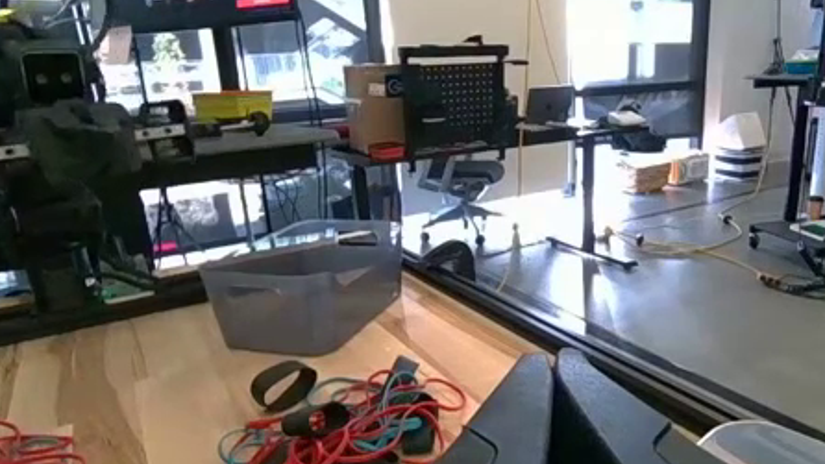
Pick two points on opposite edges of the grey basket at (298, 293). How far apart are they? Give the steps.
True size ≈ 19.3 cm
Edges: (219, 322), (400, 256)
Apparent size = sqrt((400 - 219)^2 + (322 - 256)^2) = 193 px
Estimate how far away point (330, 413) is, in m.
0.41
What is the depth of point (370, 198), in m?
2.88
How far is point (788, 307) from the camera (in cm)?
278.2
